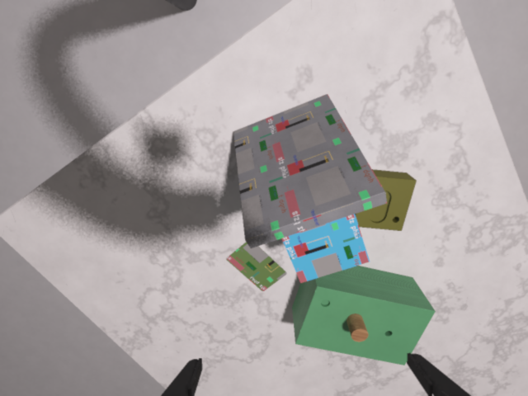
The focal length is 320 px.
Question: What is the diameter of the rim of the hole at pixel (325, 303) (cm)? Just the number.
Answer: 1.2

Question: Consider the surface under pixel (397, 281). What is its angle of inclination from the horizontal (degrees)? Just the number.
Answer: 90

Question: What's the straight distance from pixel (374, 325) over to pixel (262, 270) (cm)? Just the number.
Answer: 17.9

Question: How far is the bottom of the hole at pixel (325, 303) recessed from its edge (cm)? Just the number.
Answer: 0.4

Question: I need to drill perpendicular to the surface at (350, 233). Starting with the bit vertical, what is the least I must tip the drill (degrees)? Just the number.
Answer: 0

